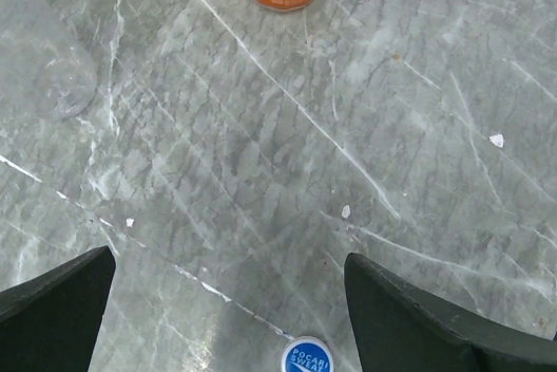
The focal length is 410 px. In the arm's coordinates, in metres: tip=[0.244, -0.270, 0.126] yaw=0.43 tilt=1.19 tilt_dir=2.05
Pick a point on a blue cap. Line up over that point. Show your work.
Blue cap: pixel (307, 365)
Where the gripper would land: (258, 294)
Gap right in the image ≈ 0.029 m
Gap up in the image ≈ -0.041 m
Image right, in the arm's axes = (cos(yaw), sin(yaw)) = (cos(0.43), sin(0.43)) = (0.909, 0.417)
Image up, in the arm's axes = (-sin(yaw), cos(yaw)) = (-0.417, 0.909)
Move = gap right * image right + gap up * image up = 0.029 * (0.909, 0.417) + (-0.041) * (-0.417, 0.909) = (0.043, -0.025) m
New position = tip + move = (0.244, -0.270) + (0.043, -0.025) = (0.287, -0.295) m
Distance to move = sqrt(0.043^2 + (-0.025)^2) = 0.050 m
Lined up to begin with (within 0.02 m)? 0.050 >= 0.02, so no
